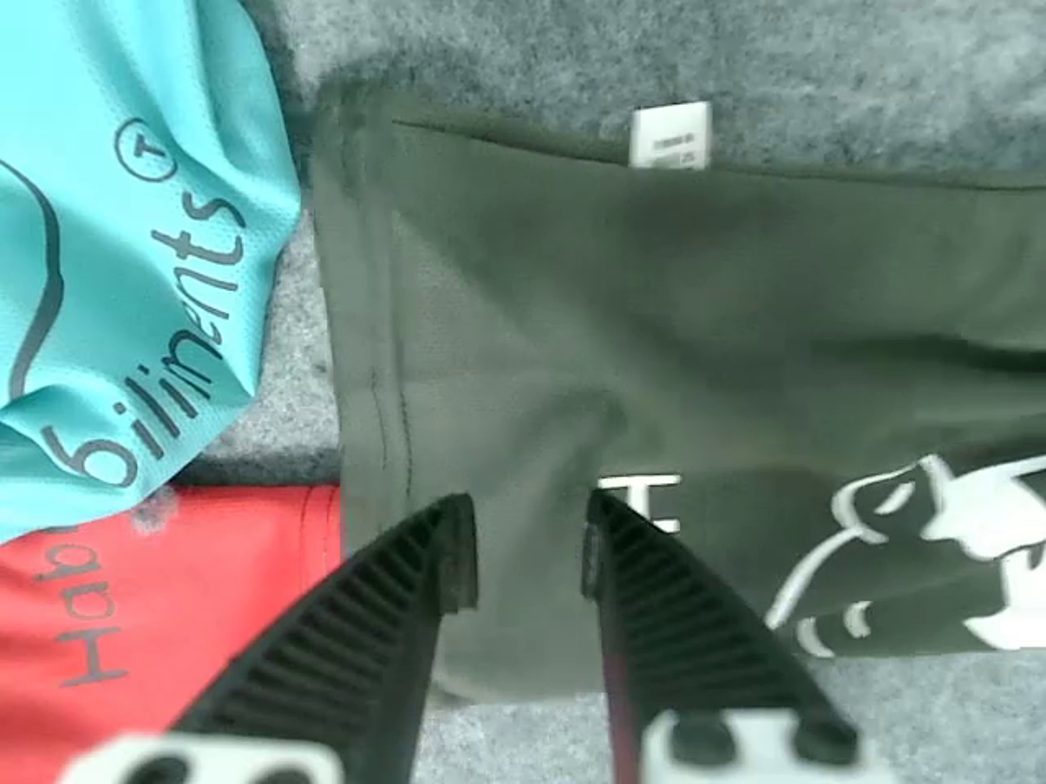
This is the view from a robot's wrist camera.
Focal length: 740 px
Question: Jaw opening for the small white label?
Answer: approx. 1.8 cm

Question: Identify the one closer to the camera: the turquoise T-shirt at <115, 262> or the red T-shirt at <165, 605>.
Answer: the turquoise T-shirt

